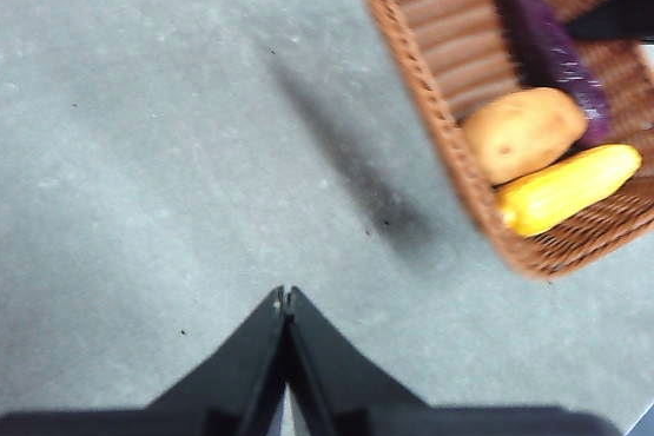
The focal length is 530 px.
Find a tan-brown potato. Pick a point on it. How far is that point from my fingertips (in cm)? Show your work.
Where the fingertips would meet: pixel (285, 304), depth ≈ 13.3 cm
Tan-brown potato: pixel (524, 130), depth ≈ 36.9 cm
Ahead = object depth - fingertip depth = 36.9 - 13.3 = 23.6 cm
Right of the fingertips ≈ 16.4 cm
Down from the fingertips ≈ -7.2 cm
Distance = √(ahead² + right² + down²) = √(23.6² + 16.4² + (-7.2)²) = 29.6 cm
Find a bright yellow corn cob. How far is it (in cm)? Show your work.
Location: (542, 198)
Edge pixels: (561, 161), (581, 209)
Size in the image = √((581 - 561)² + (209 - 161)²) = 52 px
Real size ≈ 3.6 cm
Distance from the camera = focal length × real size / size in the image = 530 × 3.6 / 52 = 36.7 cm
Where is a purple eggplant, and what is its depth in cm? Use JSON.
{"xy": [542, 48], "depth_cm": 41.2}
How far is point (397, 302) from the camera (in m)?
0.46
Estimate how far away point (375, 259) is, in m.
0.48
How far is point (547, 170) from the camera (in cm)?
37.8
